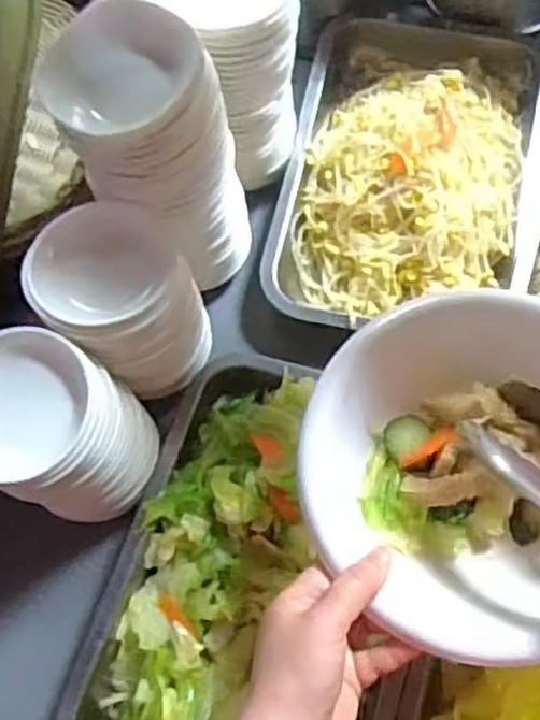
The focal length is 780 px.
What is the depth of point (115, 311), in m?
0.48
